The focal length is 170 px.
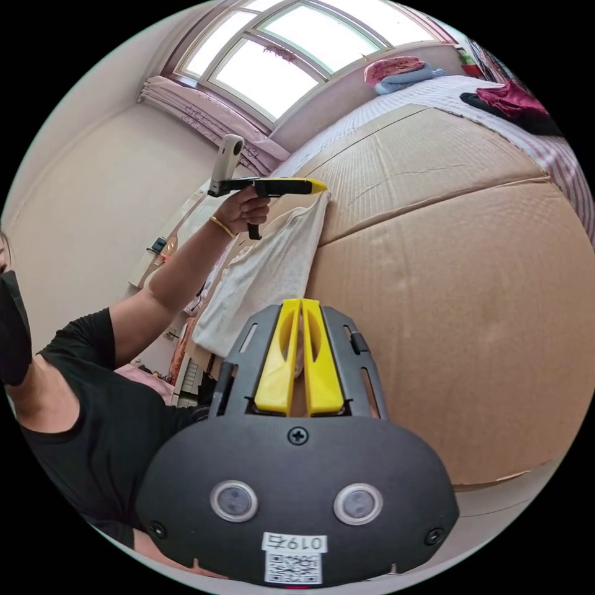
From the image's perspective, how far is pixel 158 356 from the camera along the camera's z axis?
1772 millimetres

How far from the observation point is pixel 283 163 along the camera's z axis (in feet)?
7.741

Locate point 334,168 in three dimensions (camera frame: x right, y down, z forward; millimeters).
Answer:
(143, -541, 572)

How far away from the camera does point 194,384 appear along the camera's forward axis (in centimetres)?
139.3

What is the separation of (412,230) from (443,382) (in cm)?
20.2

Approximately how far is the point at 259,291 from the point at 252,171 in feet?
11.180

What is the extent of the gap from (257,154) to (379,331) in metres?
3.622

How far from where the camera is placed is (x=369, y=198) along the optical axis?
0.316 m

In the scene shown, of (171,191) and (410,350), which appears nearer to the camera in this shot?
(410,350)

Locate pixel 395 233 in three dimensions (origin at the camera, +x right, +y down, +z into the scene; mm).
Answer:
(148, -107, 231)

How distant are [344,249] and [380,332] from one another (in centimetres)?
17.3

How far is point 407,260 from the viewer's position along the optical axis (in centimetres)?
19.9

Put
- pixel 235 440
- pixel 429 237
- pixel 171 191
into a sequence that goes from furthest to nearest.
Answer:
pixel 171 191 → pixel 429 237 → pixel 235 440

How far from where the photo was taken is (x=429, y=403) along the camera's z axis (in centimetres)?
11.8

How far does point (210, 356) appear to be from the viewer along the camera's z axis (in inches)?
22.96

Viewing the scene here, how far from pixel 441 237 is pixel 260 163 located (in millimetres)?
3587

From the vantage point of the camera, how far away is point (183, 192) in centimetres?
200.0

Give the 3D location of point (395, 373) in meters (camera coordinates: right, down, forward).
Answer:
(0.100, 0.073, 0.157)

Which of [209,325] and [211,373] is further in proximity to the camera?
[209,325]

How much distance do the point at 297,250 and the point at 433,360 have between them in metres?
0.364

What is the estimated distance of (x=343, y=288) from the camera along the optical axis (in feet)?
0.863

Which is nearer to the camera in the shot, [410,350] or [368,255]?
[410,350]

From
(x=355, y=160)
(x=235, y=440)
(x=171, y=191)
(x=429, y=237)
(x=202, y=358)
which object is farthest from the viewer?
(x=171, y=191)
